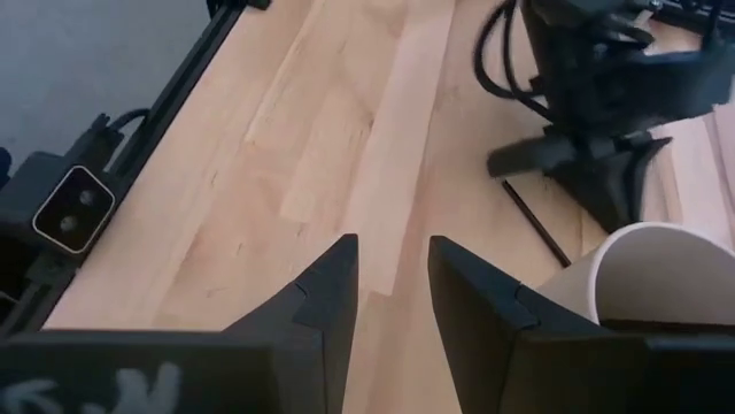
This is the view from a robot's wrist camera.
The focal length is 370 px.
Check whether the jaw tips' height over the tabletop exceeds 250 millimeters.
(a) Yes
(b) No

b

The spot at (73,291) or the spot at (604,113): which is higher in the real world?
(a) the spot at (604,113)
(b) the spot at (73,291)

a

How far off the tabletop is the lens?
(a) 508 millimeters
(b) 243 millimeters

b

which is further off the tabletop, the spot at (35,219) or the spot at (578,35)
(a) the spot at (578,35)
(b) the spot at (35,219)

a

